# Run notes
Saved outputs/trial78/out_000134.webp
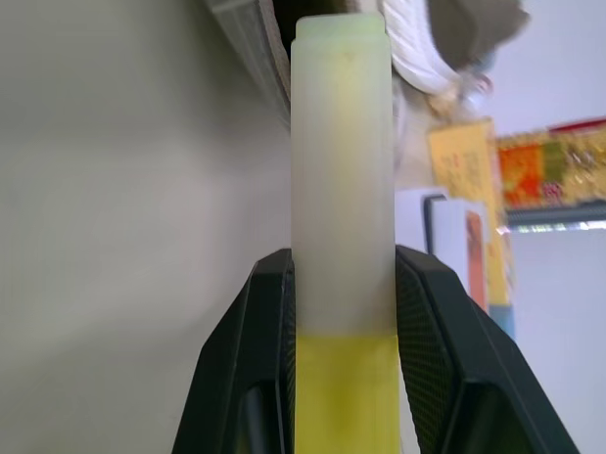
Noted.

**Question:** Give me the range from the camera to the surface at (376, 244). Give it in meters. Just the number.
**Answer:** 0.088

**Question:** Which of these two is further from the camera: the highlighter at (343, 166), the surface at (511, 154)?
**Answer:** surface at (511, 154)

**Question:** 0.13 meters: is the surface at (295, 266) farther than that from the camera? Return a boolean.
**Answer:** false

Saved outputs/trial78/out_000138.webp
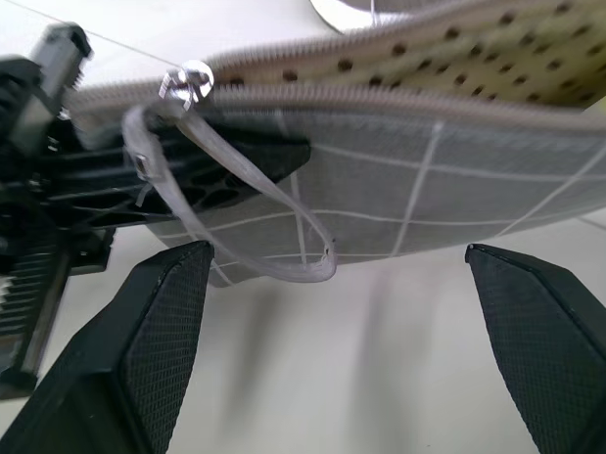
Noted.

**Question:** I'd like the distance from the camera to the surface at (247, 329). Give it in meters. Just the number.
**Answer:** 0.184

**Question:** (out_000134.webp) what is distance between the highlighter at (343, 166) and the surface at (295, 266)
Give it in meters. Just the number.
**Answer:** 0.026

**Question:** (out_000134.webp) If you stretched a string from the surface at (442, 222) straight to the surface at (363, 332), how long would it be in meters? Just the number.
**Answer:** 0.275

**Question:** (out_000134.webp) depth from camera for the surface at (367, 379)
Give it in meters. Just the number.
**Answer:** 0.086

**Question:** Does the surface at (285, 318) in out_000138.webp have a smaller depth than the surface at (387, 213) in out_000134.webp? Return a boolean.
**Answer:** false

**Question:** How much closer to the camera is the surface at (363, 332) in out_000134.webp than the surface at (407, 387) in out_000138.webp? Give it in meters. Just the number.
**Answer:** 0.081

